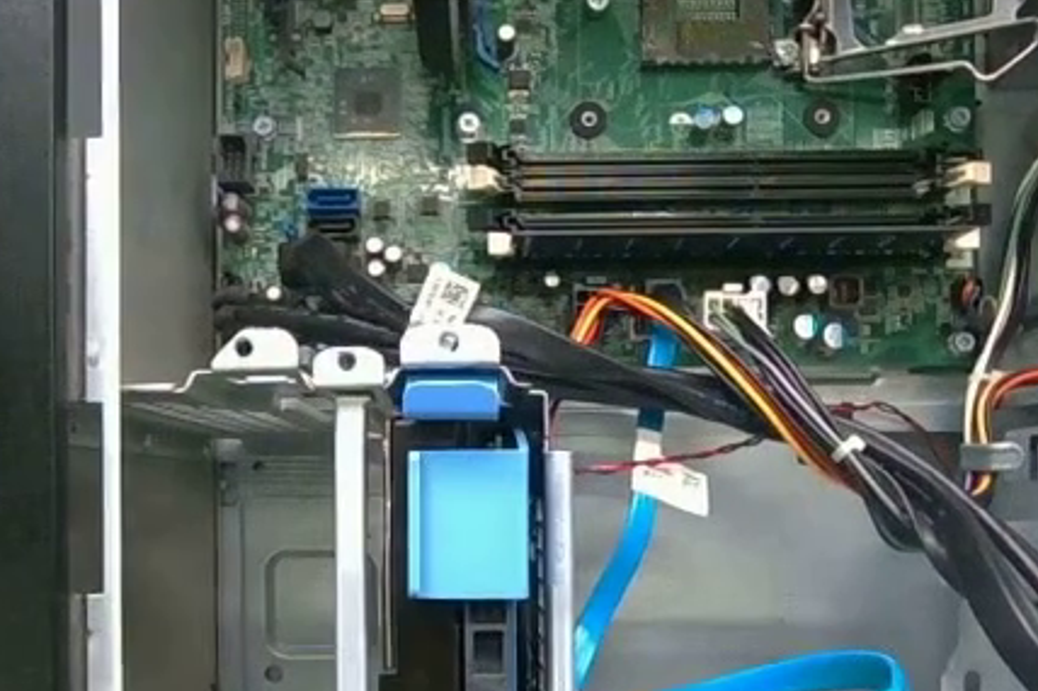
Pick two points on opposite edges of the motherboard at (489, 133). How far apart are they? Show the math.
True size ≈ 24.3 cm
Edge pixels: (221, 133), (976, 133)
Size in pixels = 976 - 221 = 755 px
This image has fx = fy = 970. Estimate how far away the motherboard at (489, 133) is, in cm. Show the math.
Distance = focal length · true size / size in pixels = 970 · 24.3 / 755 = 31.2 cm
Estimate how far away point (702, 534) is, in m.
0.327
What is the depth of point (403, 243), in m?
0.310
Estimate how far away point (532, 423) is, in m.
0.180
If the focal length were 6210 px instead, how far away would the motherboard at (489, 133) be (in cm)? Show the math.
Distance = focal length · true size / size in pixels = 6210 · 24.3 / 755 = 199.9 cm
